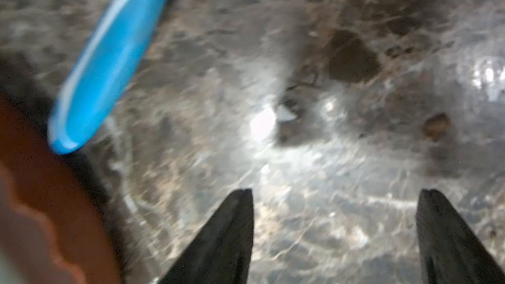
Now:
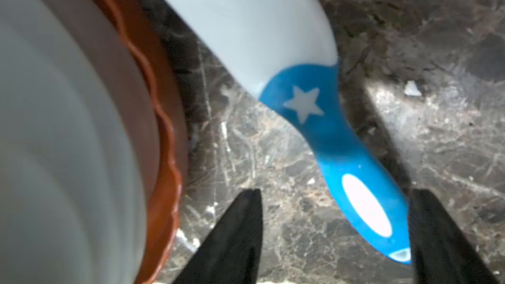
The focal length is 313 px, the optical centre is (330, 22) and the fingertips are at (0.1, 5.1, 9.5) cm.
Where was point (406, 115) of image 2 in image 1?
[291, 144]
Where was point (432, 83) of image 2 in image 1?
[302, 102]
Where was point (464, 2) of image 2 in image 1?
[293, 4]
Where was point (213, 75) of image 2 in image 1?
[97, 151]
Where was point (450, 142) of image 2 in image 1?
[349, 161]
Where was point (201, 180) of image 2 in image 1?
[133, 259]
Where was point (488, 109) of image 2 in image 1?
[372, 113]
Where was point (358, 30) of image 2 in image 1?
[205, 67]
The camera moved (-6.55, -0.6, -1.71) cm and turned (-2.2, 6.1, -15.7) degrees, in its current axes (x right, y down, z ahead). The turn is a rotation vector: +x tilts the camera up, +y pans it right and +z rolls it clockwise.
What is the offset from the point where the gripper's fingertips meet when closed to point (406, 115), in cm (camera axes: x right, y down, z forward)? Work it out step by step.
Match in image 1: (291, 144)
Lens distortion: small
Corrected for the turn = (291, 144) rotated by (2.2, -6.1, 15.7) degrees = (227, 114)
Parallax in x = 227 - 406 = -179 px
Pixels from centre = 227 - 330 = -103 px
Depth = (focal length * move right - pixels from centre * move ahead) / parallax = (313 * (-6.55) - (-103) * (-1.71)) / (-179) = (-2050.15 - 176.13) / (-179) = -2226.28 / (-179) = 12.4 cm
Right of the camera ≈ 3.0 cm
Down from the camera ≈ 3.5 cm
Offset = (right, down, depth) - fingertips = (3.0, 3.5, 12.4) - (0.1, 5.1, 9.5) = (2.9, -1.6, 2.9) cm
Would closing now pinch that exact spot? no
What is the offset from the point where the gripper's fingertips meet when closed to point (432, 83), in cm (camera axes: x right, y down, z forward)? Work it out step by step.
Match in image 1: (302, 102)
Lens distortion: small
Corrected for the turn = (302, 102) rotated by (2.2, -6.1, 15.7) degrees = (249, 76)
Parallax in x = 249 - 432 = -183 px
Pixels from centre = 249 - 330 = -81 px
Depth = (focal length * move right - pixels from centre * move ahead) / parallax = (313 * (-6.55) - (-81) * (-1.71)) / (-183) = (-2050.15 - 138.51) / (-183) = -2188.66 / (-183) = 12.0 cm
Right of the camera = (x - centre x) * depth / focal length = (432 - 330) * 12.0 / 313 = 3.9 cm
Down from the camera = (y - centre y) * depth / focal length = (83 - 22) * 12.0 / 313 = 2.3 cm
Offset = (right, down, depth) - fingertips = (3.9, 2.3, 12.0) - (0.1, 5.1, 9.5) = (3.8, -2.8, 2.5) cm
Would closing now pinch that exact spot? no
